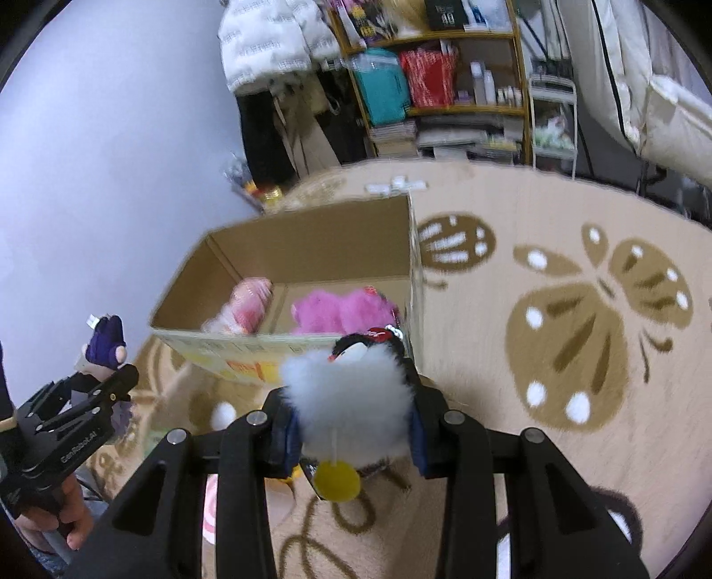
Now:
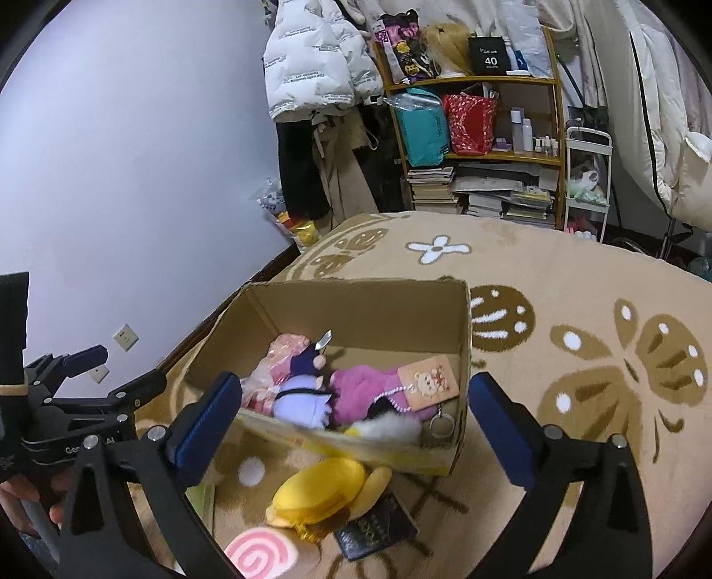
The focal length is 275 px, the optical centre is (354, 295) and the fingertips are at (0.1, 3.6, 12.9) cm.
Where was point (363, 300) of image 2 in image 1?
[311, 229]
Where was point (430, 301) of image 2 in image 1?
[376, 219]
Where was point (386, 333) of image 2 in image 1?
[340, 261]
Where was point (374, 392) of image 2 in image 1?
[329, 314]
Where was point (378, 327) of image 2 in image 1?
[331, 255]
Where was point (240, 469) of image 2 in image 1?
[212, 417]
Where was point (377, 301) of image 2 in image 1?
[324, 227]
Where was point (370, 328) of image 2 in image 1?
[324, 258]
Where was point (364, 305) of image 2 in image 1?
[313, 233]
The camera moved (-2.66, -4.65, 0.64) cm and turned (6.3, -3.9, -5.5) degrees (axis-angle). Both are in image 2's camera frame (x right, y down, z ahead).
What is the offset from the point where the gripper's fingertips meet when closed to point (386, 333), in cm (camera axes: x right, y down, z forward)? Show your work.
In image 1: (340, 261)
Lens distortion: small
With the camera's turn undone = (340, 261) rotated by (-6.3, 3.9, 5.5) degrees = (361, 291)
Parallax in y = 291 - 333 = -42 px
Pixels from centre = 291 - 295 = -4 px
Depth = (focal length · move down - pixels from centre · move ahead) / parallax = (275 · (-4.65) - (-4) · 0.64) / (-42) = (-1278.75 - (-2.56)) / (-42) = -1276.19 / (-42) = 30.4 cm
Right of the camera = (x - centre x) · depth / focal length = (386 - 354) · 30.4 / 275 = 3.5 cm
Down from the camera = (y - centre y) · depth / focal length = (333 - 295) · 30.4 / 275 = 4.2 cm
Offset = (right, down, depth) - fingertips = (3.5, 4.2, 30.4) - (0.1, 3.6, 12.9) = (3.4, 0.6, 17.5) cm
Between the fingers? no
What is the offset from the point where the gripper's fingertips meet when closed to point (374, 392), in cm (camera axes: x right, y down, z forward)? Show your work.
In image 1: (329, 314)
Lens distortion: too large to triangulate
Depth ≈ 24.2 cm
Right of the camera ≈ 1.8 cm
Down from the camera ≈ 8.9 cm
Offset = (right, down, depth) - fingertips = (1.8, 8.9, 24.2) - (0.1, 3.6, 12.9) = (1.7, 5.3, 11.3) cm
Between the fingers? no
